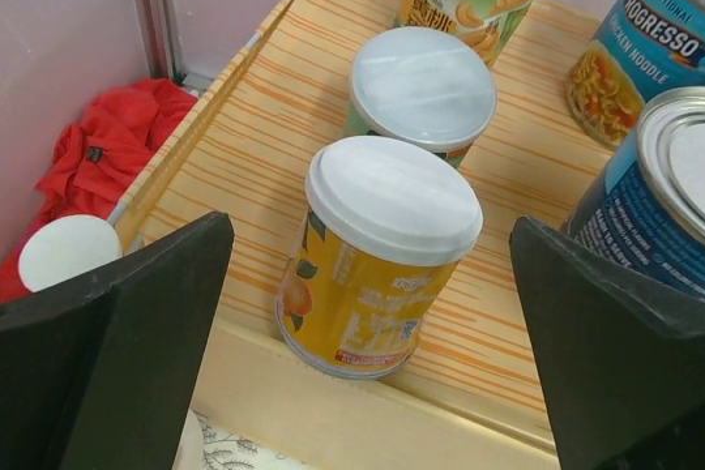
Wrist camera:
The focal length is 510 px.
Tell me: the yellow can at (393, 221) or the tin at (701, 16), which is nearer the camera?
yellow can

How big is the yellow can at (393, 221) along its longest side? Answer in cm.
9

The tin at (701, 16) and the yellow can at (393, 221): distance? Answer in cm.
18

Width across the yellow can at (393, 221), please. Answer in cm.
5

